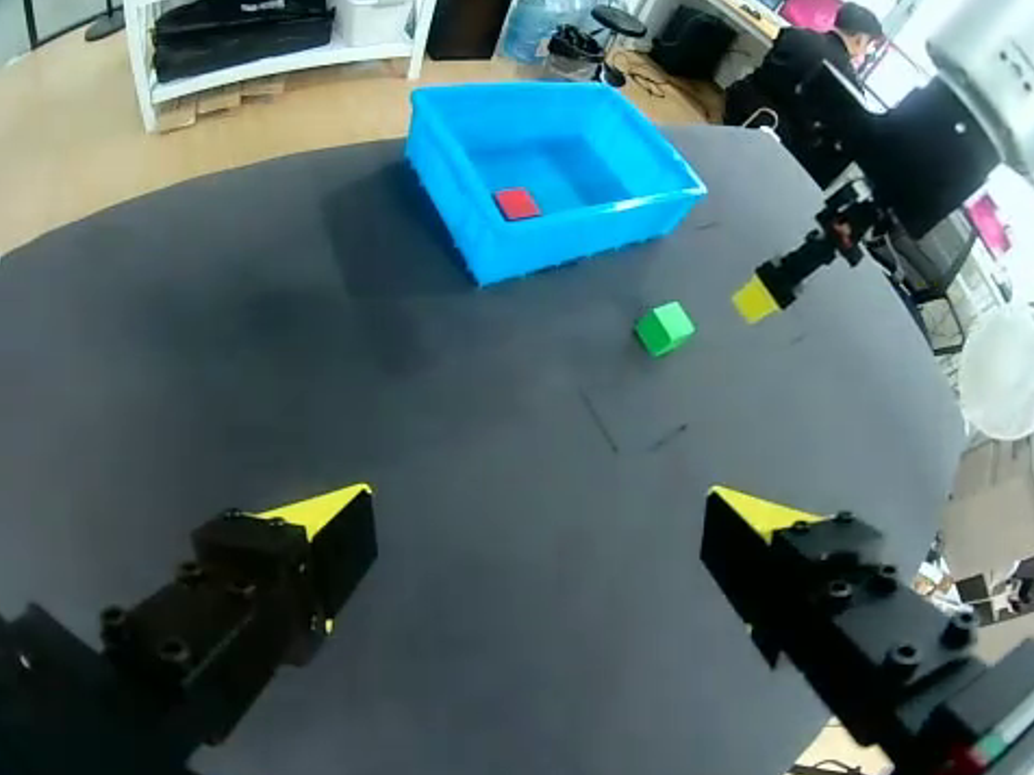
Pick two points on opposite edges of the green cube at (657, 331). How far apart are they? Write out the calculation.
Physical size ≈ 4.5 cm
Endpoints: (639, 344), (686, 313)
Size in pixels = √((686 - 639)² + (344 - 313)²) = 56 px
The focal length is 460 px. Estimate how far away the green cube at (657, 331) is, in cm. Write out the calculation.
Depth = focal length × physical size / size in pixels = 460 × 4.5 / 56 = 37.0 cm
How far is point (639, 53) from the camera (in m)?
2.52
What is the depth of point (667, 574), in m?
0.27
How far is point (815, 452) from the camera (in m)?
0.37
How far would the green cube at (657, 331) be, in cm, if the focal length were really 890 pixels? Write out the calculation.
Depth = focal length × physical size / size in pixels = 890 × 4.5 / 56 = 71.5 cm
